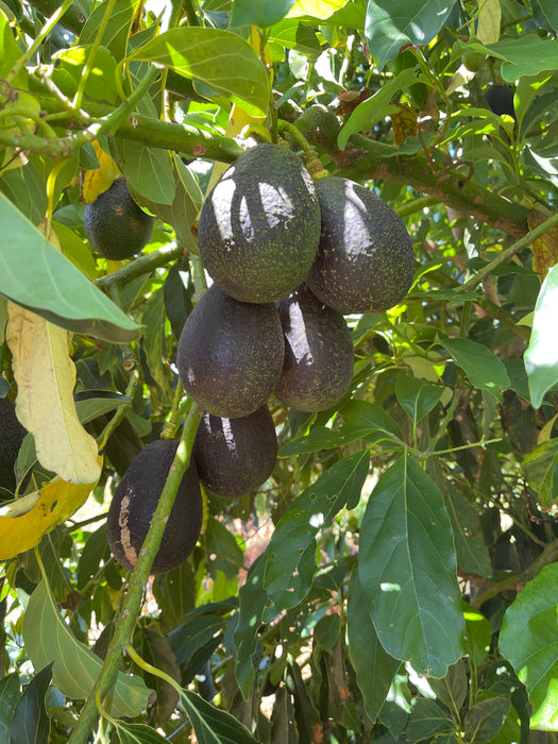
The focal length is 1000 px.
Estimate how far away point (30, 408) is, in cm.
57.2
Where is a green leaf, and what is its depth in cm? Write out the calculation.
Position in the image: (411, 570)
Edges: (396, 461), (428, 674)
Size in pixels = √((428 - 396)² + (674 - 461)²) = 215 px
Real size ≈ 15.2 cm
Depth = focal length × real size / size in pixels = 1000 × 15.2 / 215 = 70.7 cm
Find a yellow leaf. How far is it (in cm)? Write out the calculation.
Position in the image: (50, 395)
Edges: (12, 302), (78, 483)
Size in pixels = √((78 - 12)² + (483 - 302)²) = 193 px
Real size ≈ 11.2 cm
Depth = focal length × real size / size in pixels = 1000 × 11.2 / 193 = 58.0 cm
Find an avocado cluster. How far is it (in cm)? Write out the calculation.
Position in the image: (264, 328)
Edges: (130, 568), (340, 179)
Size in pixels = √((340 - 130)² + (568 - 179)²) = 442 px
Real size ≈ 30.5 cm
Depth = focal length × real size / size in pixels = 1000 × 30.5 / 442 = 69.0 cm
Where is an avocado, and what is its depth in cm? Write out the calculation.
Position in the image: (259, 225)
Edges: (244, 300), (276, 145)
Size in pixels = √((276 - 244)² + (300 - 145)²) = 158 px
Real size ≈ 10.1 cm
Depth = focal length × real size / size in pixels = 1000 × 10.1 / 158 = 63.9 cm
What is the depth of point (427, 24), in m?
0.66
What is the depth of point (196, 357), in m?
0.70
